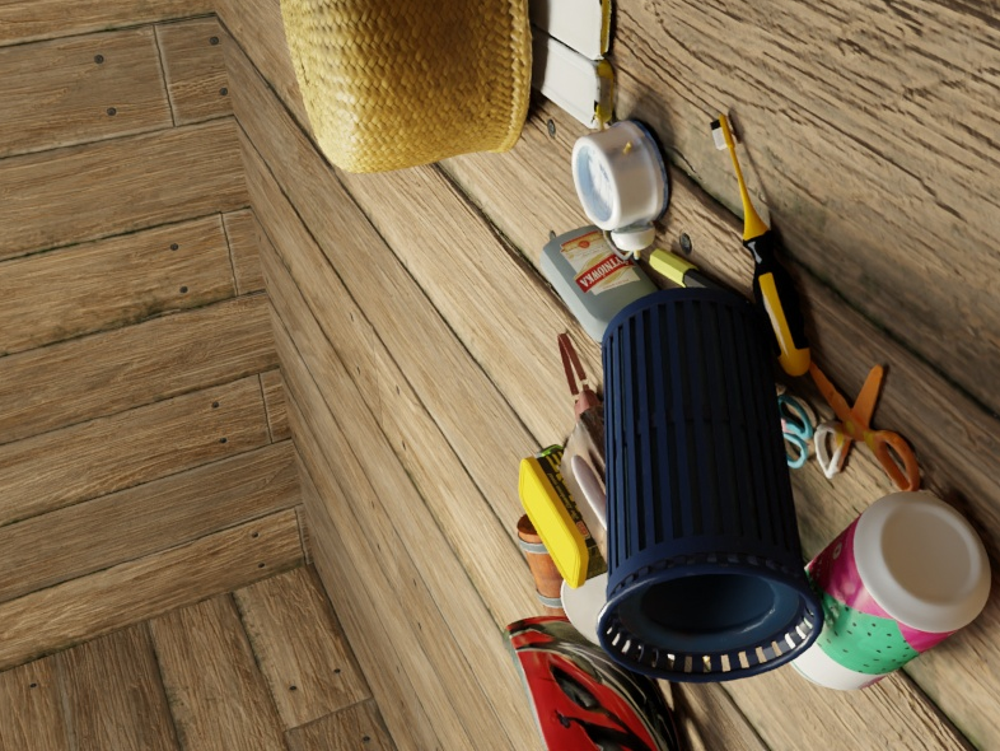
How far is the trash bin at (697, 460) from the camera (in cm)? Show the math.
Edge pixels: (709, 288), (709, 681)
Physical span parallel to the image plane ≈ 27.0 cm
Span in pixels = 681 - 288 = 393 px
Focal length ≈ 1170 px
Depth = focal length · physical span / span in pixels = 1170 · 27.0 / 393 = 80.4 cm
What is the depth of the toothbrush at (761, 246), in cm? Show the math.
Edge pixels: (715, 119), (804, 375)
Physical span parallel to the image plane ≈ 19.3 cm
Span in pixels = √((804 - 715)² + (375 - 119)²) = 271 px
Depth = focal length · physical span / span in pixels = 1170 · 19.3 / 271 = 83.3 cm
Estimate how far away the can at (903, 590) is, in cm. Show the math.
Edge pixels: (792, 664), (983, 543)
Physical span parallel to the image plane ≈ 14.7 cm
Span in pixels = √((983 - 792)² + (664 - 543)²) = 226 px
Depth = focal length · physical span / span in pixels = 1170 · 14.7 / 226 = 76.1 cm
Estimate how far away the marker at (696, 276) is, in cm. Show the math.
Edge pixels: (658, 247), (738, 296)
Physical span parallel to the image plane ≈ 7.6 cm
Span in pixels = √((738 - 658)² + (296 - 247)²) = 94 px
Depth = focal length · physical span / span in pixels = 1170 · 7.6 / 94 = 94.6 cm
